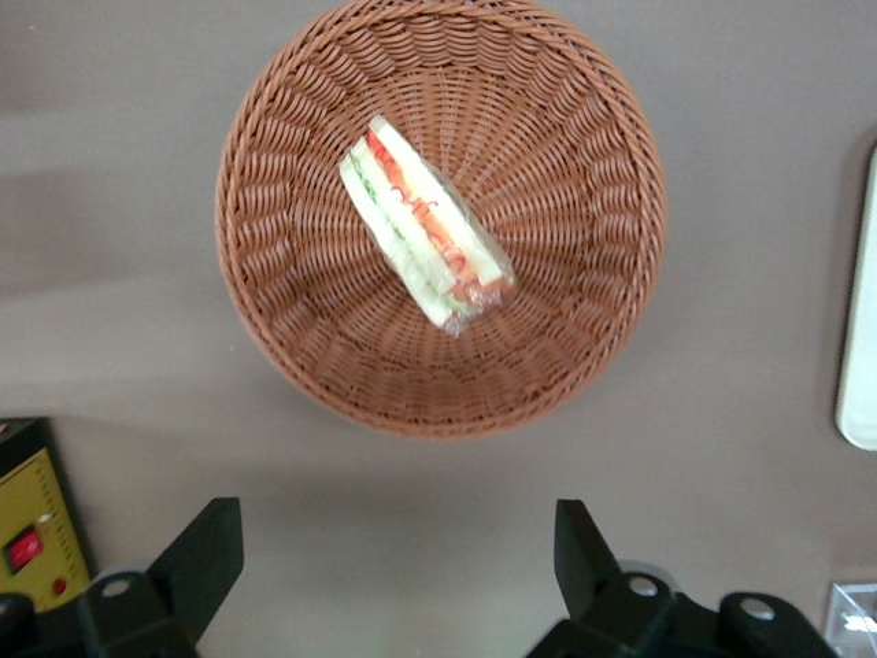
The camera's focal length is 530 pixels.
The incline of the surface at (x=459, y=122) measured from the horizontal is 7 deg.
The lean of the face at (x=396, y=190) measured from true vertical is 48 deg.
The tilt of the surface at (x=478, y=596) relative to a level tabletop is 0 deg.
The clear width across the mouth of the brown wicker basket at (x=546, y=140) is 27.4 cm.
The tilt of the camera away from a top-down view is 18 deg.
